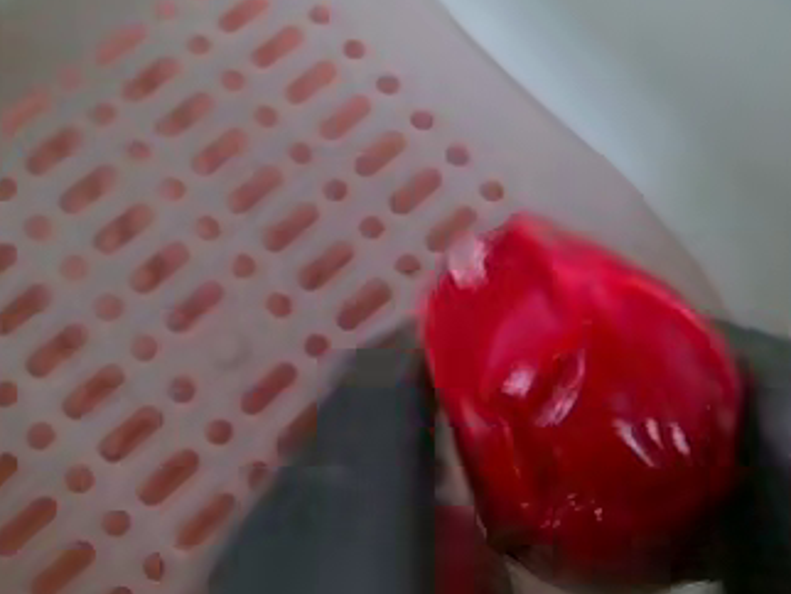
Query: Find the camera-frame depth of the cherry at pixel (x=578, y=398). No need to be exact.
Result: about 3 inches
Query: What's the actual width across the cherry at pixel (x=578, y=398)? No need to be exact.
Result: about 1 inch
